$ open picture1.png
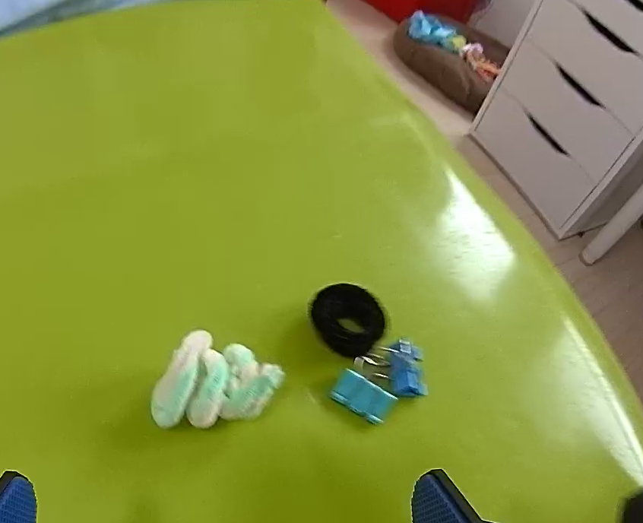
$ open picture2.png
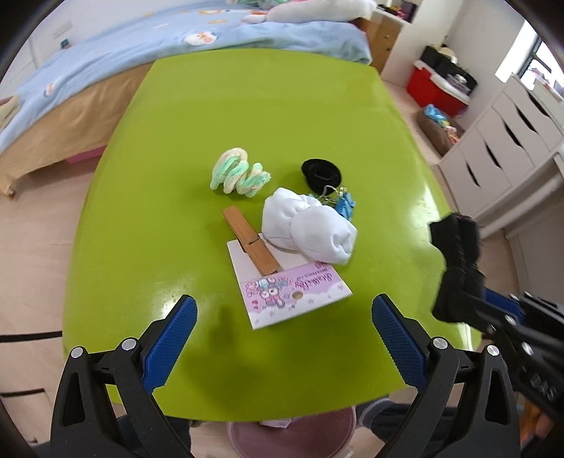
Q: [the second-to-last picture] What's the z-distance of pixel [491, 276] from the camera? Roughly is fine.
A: 28 cm.
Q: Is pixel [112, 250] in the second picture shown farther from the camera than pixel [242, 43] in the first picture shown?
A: No.
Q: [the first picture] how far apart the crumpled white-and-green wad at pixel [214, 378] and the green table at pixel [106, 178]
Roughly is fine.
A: 15 cm.
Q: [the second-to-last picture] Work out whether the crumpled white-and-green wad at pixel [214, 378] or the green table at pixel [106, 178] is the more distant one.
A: The green table.
